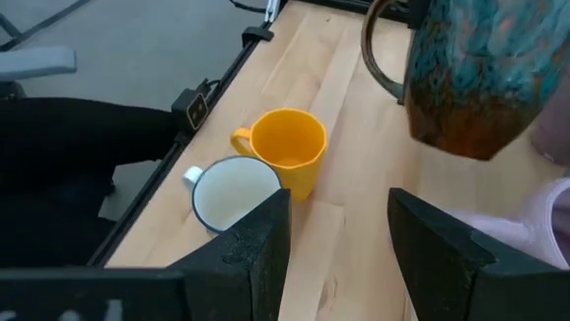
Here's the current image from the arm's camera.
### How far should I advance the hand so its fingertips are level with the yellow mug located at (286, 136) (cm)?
about 29.6 cm

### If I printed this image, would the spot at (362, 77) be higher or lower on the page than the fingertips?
higher

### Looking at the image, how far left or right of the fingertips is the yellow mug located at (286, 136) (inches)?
left by 1.8 in

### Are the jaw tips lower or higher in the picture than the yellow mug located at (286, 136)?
lower

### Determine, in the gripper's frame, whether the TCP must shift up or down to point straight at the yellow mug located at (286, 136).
down

